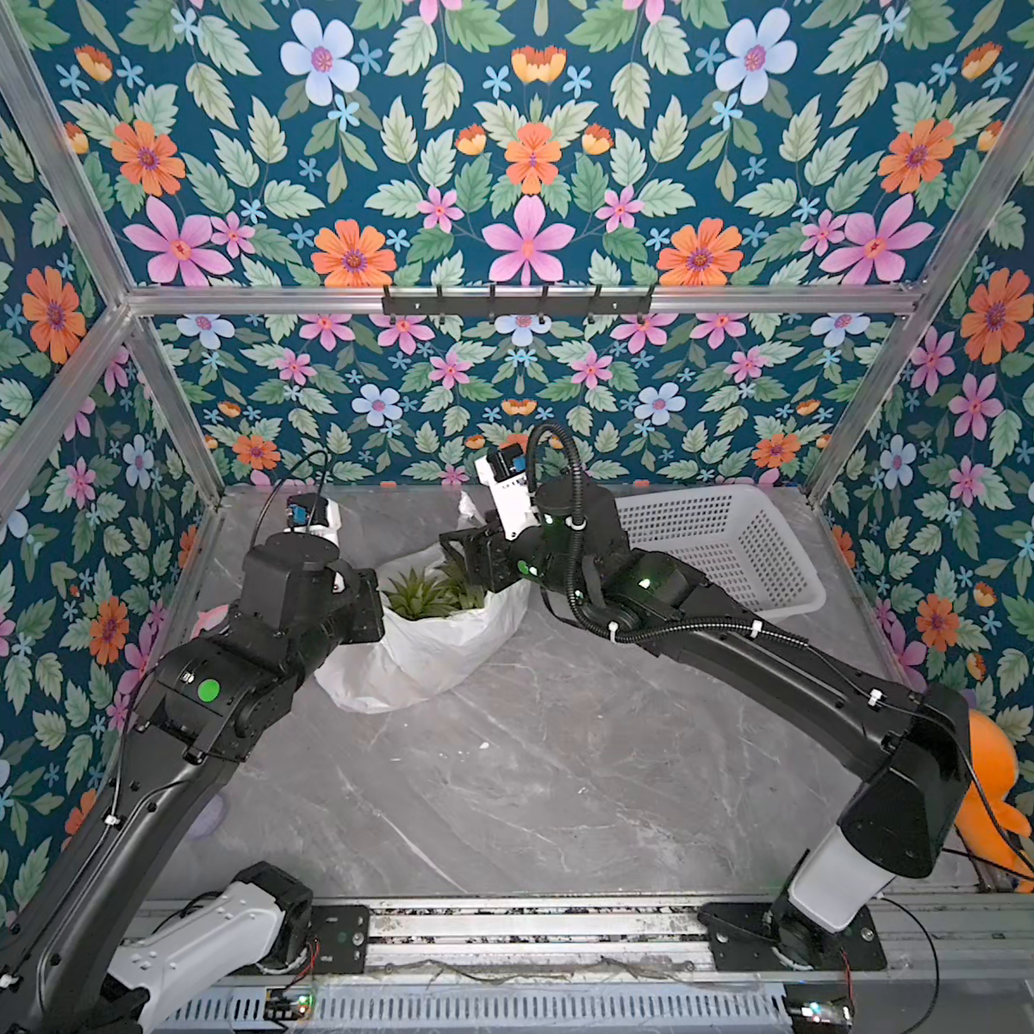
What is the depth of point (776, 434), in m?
1.172
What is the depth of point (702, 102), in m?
0.763
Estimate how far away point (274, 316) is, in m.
0.989
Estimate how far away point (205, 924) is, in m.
0.565
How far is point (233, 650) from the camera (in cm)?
48.4
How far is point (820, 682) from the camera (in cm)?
47.3
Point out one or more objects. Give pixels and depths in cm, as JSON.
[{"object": "black hook rail", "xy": [439, 302], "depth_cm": 93.9}, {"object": "grey purple sponge", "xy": [212, 817], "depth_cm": 82.2}, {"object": "white vented cable duct", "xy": [684, 1007], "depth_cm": 71.2}]
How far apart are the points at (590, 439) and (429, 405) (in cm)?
30.9
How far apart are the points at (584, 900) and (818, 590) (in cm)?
56.0
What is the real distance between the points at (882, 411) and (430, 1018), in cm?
112.2
